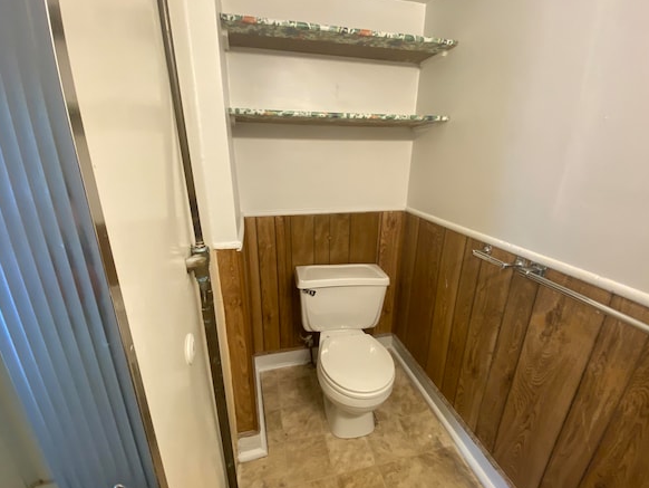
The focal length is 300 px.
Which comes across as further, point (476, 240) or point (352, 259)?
point (352, 259)

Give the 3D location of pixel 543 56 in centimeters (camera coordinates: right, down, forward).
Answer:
(72, -61, 96)

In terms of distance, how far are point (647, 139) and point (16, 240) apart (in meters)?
1.20

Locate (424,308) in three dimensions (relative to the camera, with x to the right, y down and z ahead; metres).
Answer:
(0.57, 0.37, 1.70)

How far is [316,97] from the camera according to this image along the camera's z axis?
61.8 inches

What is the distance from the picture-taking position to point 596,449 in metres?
0.87

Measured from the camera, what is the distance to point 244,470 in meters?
1.38

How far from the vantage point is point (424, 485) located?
133 cm

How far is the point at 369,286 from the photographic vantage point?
1.64 m

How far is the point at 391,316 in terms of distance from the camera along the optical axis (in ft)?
6.75

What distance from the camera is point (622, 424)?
806 millimetres

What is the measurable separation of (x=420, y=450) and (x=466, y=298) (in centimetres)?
80

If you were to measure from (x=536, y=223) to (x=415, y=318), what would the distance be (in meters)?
0.97

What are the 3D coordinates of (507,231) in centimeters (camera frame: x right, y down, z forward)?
(70, -5, 113)

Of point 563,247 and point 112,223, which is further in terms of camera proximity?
point 563,247

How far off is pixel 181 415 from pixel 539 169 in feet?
4.05

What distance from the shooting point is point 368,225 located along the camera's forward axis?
183cm

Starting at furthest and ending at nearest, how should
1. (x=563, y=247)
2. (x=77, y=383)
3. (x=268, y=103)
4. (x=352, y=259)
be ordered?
(x=352, y=259) → (x=268, y=103) → (x=563, y=247) → (x=77, y=383)

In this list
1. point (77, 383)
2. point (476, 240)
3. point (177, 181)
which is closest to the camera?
point (77, 383)

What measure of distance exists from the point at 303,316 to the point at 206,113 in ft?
3.68

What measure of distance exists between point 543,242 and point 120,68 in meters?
1.20

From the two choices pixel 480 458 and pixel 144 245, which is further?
pixel 480 458

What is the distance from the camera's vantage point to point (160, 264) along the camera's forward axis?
525 millimetres
